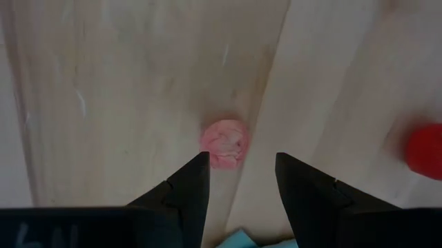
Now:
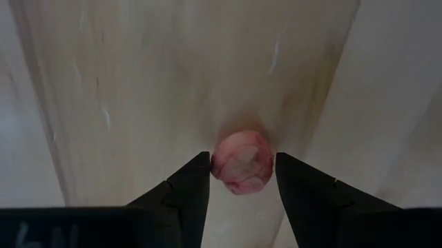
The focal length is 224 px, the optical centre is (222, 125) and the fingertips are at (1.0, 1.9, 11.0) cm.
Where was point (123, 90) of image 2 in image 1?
[100, 79]
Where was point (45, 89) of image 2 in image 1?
[23, 76]
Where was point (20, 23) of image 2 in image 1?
[6, 17]
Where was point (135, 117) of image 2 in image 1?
[109, 104]
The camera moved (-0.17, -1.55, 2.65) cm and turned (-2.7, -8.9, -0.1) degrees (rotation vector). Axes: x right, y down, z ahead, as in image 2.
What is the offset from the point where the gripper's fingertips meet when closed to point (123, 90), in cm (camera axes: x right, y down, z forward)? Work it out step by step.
Same point in image 1: (100, 79)
Lens distortion: small
With the camera's turn undone = (100, 79) rotated by (2.7, 8.9, 0.1) degrees = (141, 71)
Disparity in y = 71 − 90 = -19 px
Pixels from centre = 71 − 125 = -54 px
Depth = (focal length × move down − pixels from centre × move ahead) ÷ disparity = (224 × (-1.55) − (-54) × 2.65) ÷ (-19) = (-347.2 − (-143.1)) ÷ (-19) = -204.1 ÷ (-19) = 10.7 cm
Right of the camera = (x − centre x) × depth ÷ focal length = (123 − 222) × 10.7 ÷ 224 = -4.7 cm
Down from the camera = (y − centre y) × depth ÷ focal length = (90 − 125) × 10.7 ÷ 224 = -1.7 cm
From the fingertips = (right, down, depth) − fingertips = (-4.7, -1.7, 10.7) − (1.0, 1.9, 11.0) = (-5.7, -3.6, -0.3) cm
Between the fingers? no
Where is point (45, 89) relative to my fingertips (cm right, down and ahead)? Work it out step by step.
Same point in image 1: (23, 76)
Lens distortion: small
With the camera's turn undone = (23, 76) rotated by (2.7, 8.9, 0.1) degrees = (77, 71)
Disparity in x = 77 − 45 = 32 px
Pixels from centre = 77 − 222 = -145 px
Depth = (focal length × move right − pixels from centre × move ahead) ÷ disparity = (224 × (-0.17) − (-145) × 2.65) ÷ 32 = (-38.08 − (-384.25)) ÷ 32 = 346.17 ÷ 32 = 10.8 cm
Right of the camera ≈ -8.7 cm
Down from the camera ≈ -1.8 cm
From the fingertips = (right, down, depth) − fingertips = (-8.7, -1.8, 10.8) − (1.0, 1.9, 11.0) = (-9.7, -3.7, -0.2) cm
Between the fingers? no
